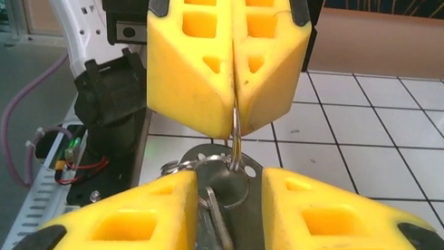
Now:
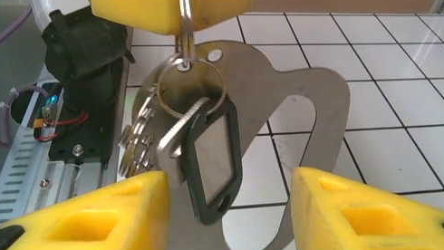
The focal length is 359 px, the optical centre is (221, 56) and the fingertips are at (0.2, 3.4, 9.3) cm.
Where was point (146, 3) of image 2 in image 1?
[202, 109]
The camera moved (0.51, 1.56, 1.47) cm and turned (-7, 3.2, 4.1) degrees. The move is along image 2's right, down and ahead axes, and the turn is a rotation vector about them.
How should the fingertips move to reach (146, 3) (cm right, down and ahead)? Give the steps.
Same point in image 1: (202, 109)
Lens distortion: small
Corrected for the turn = (202, 109) rotated by (7, -3.2, -4.1) degrees = (184, 67)
Parallax in y = 67 - 3 = 64 px
Pixels from centre = 67 - 56 = 11 px
Depth = (focal length · move down - pixels from centre · move ahead) / parallax = (359 · 1.56 - 11 · 1.47) / 64 = (560.04 - 16.17) / 64 = 543.87 / 64 = 8.5 cm
Right of the camera = (x - centre x) · depth / focal length = (146 - 221) · 8.5 / 359 = -1.8 cm
Down from the camera = (y - centre y) · depth / focal length = (3 - 56) · 8.5 / 359 = -1.3 cm
Offset = (right, down, depth) - fingertips = (-1.8, -1.3, 8.5) - (0.2, 3.4, 9.3) = (-2.0, -4.7, -0.8) cm
Between the fingers? no
